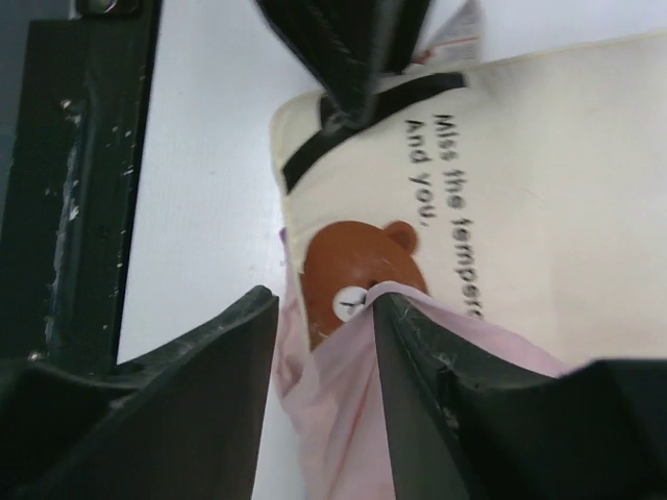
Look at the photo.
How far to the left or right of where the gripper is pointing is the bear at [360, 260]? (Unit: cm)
right: 2.1cm
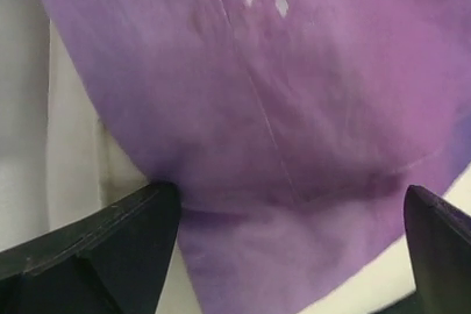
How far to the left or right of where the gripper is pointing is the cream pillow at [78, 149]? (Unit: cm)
left: 6.2cm
